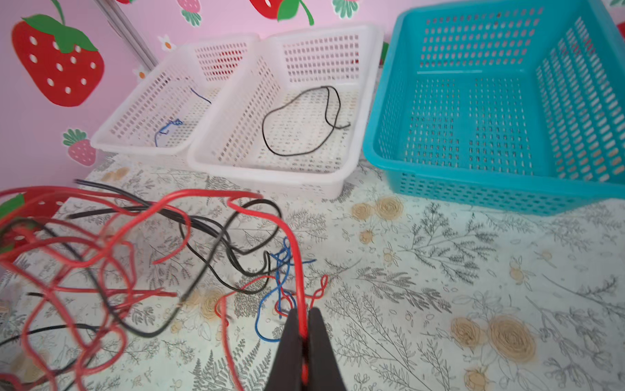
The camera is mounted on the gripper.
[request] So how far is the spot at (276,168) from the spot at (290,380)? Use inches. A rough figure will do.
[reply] about 15 in
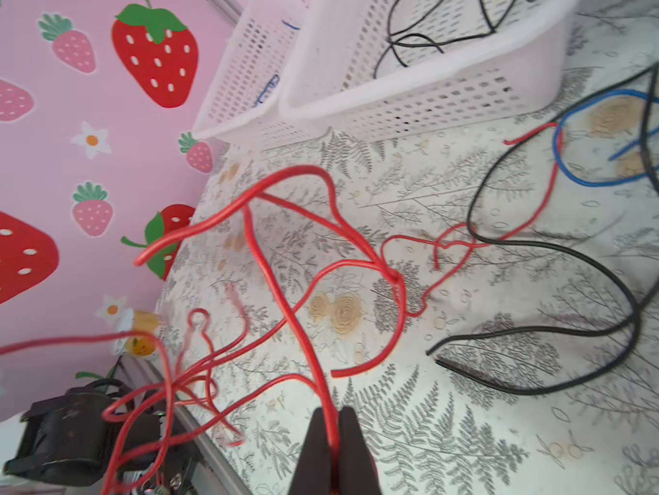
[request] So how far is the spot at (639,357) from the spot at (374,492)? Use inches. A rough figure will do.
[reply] about 7 in
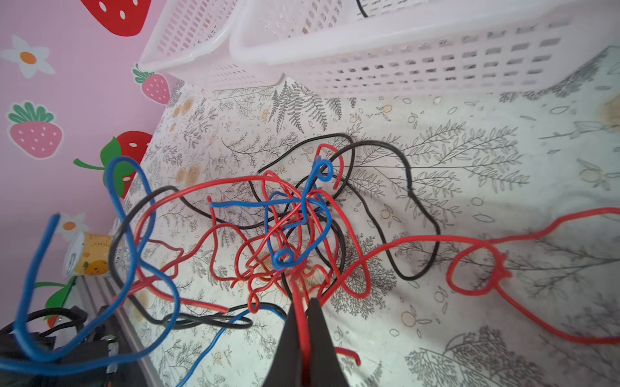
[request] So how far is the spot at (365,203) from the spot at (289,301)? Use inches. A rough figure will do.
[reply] about 4 in
